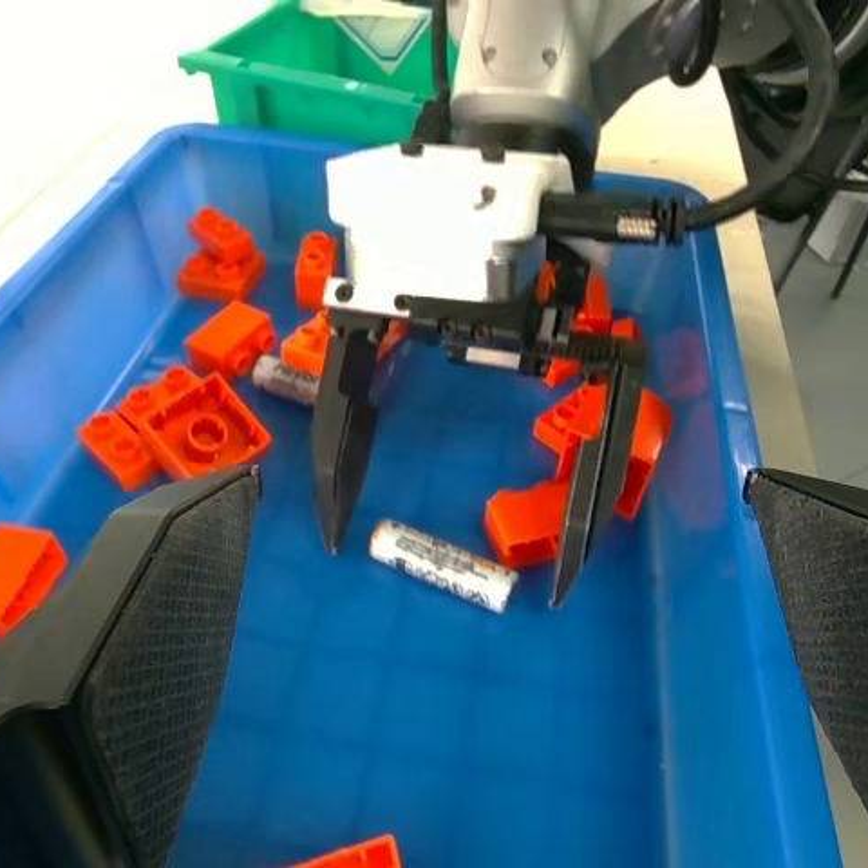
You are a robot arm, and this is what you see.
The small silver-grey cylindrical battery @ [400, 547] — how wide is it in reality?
~1.3 cm
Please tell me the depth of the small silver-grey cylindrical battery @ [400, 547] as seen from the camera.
~21.0 cm
